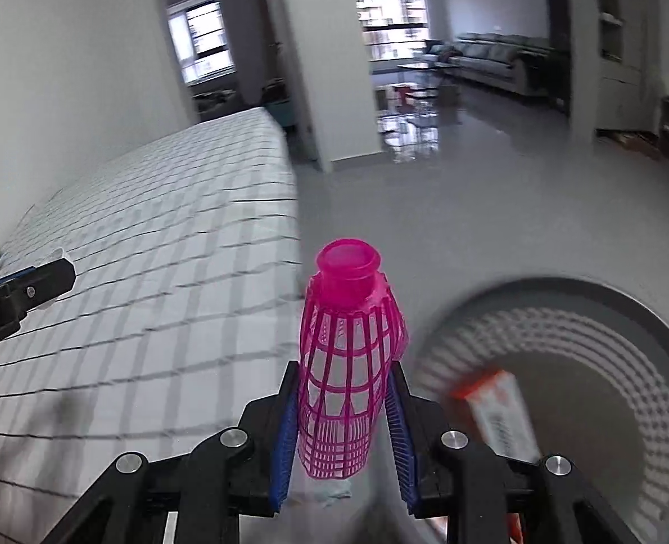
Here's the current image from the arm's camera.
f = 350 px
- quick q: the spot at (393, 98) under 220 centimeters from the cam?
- No
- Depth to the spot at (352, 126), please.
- 222.0 centimeters
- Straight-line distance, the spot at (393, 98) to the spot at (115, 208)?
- 397.6 centimeters
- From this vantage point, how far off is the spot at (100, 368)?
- 22.5 centimeters
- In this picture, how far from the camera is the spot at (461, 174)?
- 204.8 centimeters
